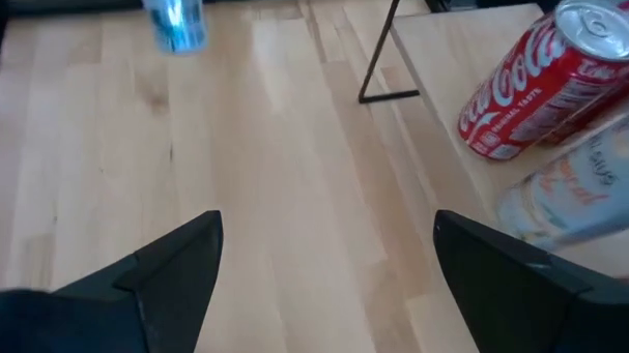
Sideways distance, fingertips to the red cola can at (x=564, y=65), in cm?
Roughly 15.7 centimeters right for the red cola can at (x=564, y=65).
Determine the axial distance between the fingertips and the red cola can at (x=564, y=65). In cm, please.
Roughly 12.5 centimeters.
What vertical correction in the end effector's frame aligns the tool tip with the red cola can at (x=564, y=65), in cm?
The up/down move of the end effector in its own frame that lines it up with the red cola can at (x=564, y=65) is 4.7 centimeters up.
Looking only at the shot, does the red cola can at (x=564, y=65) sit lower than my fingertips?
No.
